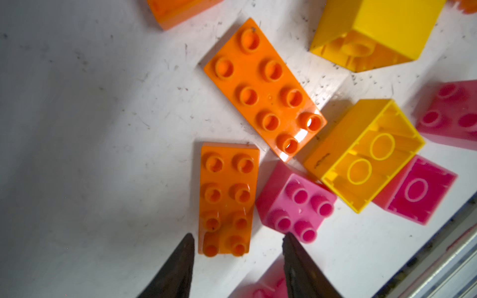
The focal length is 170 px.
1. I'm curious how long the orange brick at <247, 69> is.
Approximately 6.3 centimetres.
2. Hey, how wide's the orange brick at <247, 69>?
Approximately 3.1 centimetres.
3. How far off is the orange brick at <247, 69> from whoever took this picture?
Around 8.2 centimetres.
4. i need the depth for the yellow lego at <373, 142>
Looks like 8.3 centimetres.
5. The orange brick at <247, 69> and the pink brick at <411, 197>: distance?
roughly 11.4 centimetres
